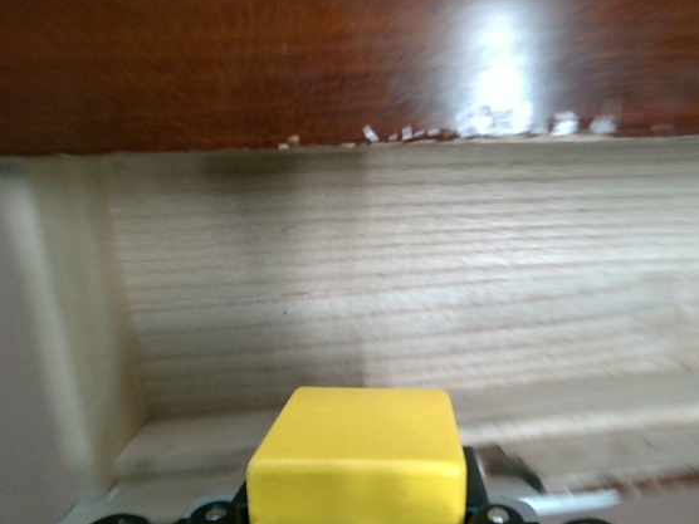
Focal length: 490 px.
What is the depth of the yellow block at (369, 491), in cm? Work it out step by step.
Physical size ≈ 5.1 cm
Edges: (248, 491), (465, 491)
Size in pixels = 465 - 248 = 217 px
Depth = focal length × physical size / size in pixels = 490 × 5.1 / 217 = 11.5 cm
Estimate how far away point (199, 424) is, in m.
0.226
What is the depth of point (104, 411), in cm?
19.8
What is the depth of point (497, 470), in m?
0.198
